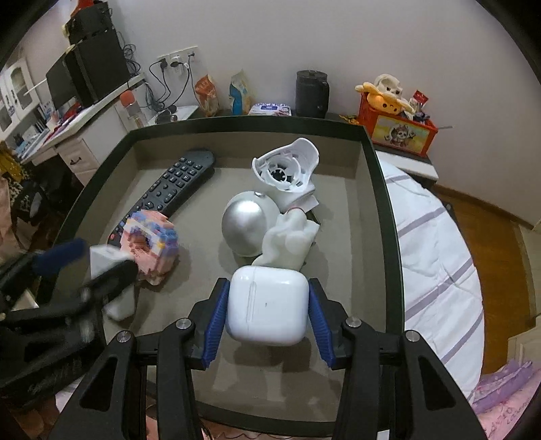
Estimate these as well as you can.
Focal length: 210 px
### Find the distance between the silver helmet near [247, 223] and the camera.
about 14 cm

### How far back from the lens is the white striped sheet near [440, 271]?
about 14 cm

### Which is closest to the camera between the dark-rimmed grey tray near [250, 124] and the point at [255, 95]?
the dark-rimmed grey tray near [250, 124]

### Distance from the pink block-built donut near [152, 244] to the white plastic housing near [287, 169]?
about 12 cm

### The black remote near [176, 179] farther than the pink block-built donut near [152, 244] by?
about 5 cm

